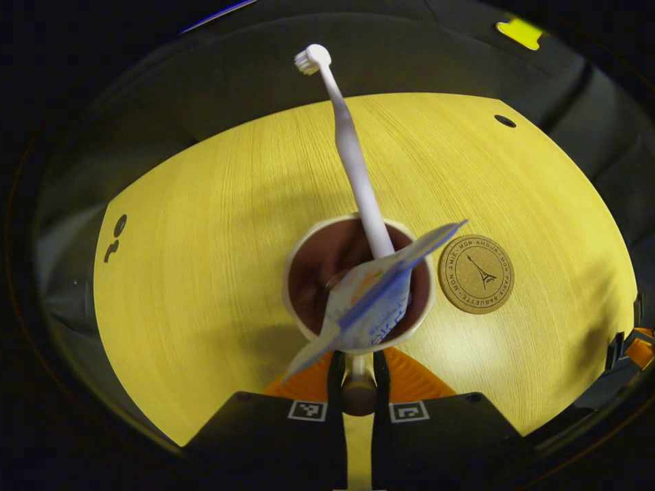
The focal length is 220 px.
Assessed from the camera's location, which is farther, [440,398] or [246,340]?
[246,340]

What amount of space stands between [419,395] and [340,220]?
0.358ft

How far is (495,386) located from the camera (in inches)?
5.07

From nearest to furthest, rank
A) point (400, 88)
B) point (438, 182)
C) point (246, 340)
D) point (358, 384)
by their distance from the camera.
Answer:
1. point (358, 384)
2. point (246, 340)
3. point (438, 182)
4. point (400, 88)

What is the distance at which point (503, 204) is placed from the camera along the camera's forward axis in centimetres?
21.0

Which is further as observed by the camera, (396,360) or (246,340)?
(246,340)

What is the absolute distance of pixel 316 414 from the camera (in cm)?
6.0

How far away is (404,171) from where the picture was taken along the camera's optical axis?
248 mm

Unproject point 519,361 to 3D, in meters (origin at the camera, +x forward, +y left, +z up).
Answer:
(0.132, -0.200, -0.145)

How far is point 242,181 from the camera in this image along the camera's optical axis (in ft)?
0.908

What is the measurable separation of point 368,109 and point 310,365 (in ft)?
1.376

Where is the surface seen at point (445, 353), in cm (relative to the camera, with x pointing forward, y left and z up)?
(15.8, -10.5, -11.5)

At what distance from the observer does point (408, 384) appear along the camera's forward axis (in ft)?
0.266

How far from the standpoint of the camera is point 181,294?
0.727ft

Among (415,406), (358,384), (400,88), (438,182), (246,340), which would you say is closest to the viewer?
(415,406)

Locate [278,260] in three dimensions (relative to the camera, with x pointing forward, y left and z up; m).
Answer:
(0.222, 0.052, -0.018)

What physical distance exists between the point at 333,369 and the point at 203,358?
0.594ft

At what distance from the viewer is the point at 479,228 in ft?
0.665

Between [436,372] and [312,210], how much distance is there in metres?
0.229

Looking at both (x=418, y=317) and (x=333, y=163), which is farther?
(x=333, y=163)

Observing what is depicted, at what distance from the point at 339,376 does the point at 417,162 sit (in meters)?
0.281

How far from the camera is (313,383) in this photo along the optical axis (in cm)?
8.9

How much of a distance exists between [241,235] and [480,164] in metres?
0.341
